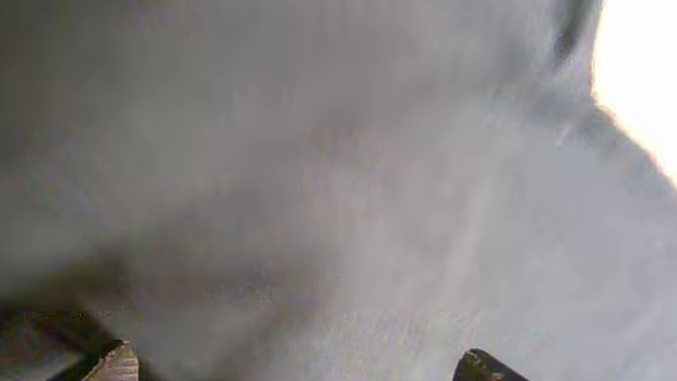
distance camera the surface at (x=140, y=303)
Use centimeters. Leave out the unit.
11.8

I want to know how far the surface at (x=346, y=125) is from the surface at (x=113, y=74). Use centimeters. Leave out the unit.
6.7

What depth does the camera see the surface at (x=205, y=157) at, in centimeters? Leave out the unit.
12.1

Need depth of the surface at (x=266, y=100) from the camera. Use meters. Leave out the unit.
0.128

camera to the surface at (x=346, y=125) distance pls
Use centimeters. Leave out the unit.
14.3

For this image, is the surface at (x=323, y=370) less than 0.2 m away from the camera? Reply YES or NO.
YES

